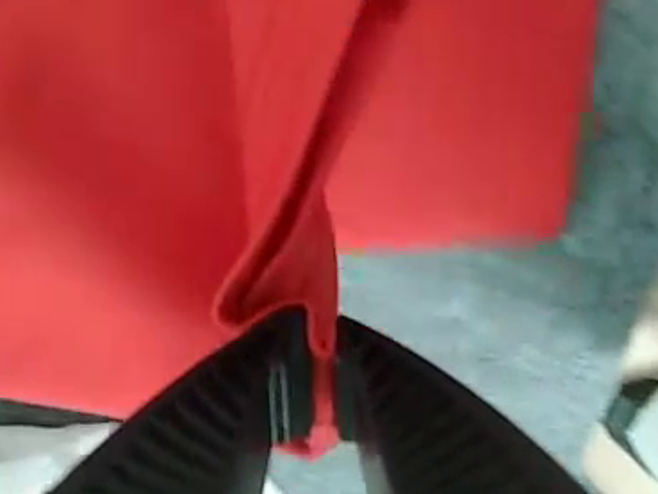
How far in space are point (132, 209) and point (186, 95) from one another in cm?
2.7

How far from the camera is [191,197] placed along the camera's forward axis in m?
0.171

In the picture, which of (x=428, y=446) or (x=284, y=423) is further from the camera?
(x=284, y=423)

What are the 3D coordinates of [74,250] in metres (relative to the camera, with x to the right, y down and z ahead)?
(-0.053, 0.001, 0.171)

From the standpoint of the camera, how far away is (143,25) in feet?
0.509

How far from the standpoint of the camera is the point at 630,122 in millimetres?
184

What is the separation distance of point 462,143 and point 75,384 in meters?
0.102

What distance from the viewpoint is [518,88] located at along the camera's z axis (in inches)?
6.83

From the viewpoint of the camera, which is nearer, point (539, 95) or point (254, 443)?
point (254, 443)

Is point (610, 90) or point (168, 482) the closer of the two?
point (168, 482)

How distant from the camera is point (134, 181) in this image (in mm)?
167

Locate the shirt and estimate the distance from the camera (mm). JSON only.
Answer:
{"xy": [63, 74], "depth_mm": 157}

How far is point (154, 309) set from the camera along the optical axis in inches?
7.02

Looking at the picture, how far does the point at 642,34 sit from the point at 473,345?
87 millimetres

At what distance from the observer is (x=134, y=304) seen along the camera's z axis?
0.581ft

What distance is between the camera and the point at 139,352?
0.601 feet

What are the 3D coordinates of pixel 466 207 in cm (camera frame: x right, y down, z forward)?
(3.3, -0.9, 19.0)

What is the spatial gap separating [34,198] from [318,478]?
0.112m
